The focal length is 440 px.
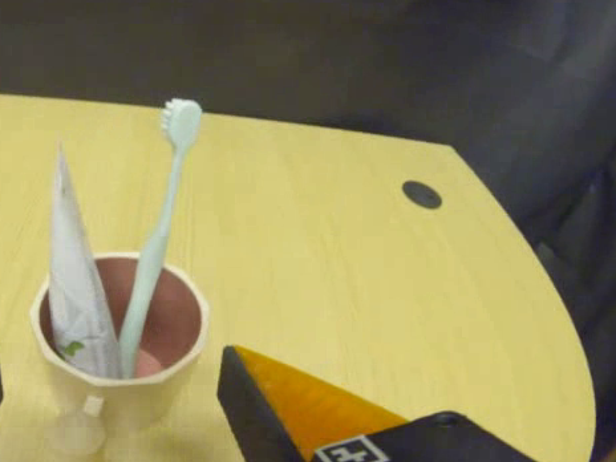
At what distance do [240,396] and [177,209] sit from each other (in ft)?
0.87

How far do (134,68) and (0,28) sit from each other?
18.0cm

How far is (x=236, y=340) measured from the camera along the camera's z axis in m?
0.29

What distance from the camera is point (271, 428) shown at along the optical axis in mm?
106

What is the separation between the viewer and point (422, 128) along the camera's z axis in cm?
61.0

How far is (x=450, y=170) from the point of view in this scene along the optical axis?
586 millimetres

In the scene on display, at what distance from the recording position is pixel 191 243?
340 millimetres

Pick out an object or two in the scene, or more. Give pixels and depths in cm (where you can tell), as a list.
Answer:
- desk [320, 282]: 35.5 cm
- toothpaste [75, 282]

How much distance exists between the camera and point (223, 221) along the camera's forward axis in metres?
0.37

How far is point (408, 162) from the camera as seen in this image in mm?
563

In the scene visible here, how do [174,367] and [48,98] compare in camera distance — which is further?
[48,98]

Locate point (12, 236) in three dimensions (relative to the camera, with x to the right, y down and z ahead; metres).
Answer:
(-0.227, 0.011, 0.272)

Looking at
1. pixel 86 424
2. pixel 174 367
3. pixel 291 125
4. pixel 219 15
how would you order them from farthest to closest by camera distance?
pixel 291 125, pixel 219 15, pixel 174 367, pixel 86 424

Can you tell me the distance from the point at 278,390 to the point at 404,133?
0.55m

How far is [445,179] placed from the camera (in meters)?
0.56

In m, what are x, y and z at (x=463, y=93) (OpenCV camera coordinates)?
(0.252, -0.204, 0.572)

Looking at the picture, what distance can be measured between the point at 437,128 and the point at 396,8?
215 mm
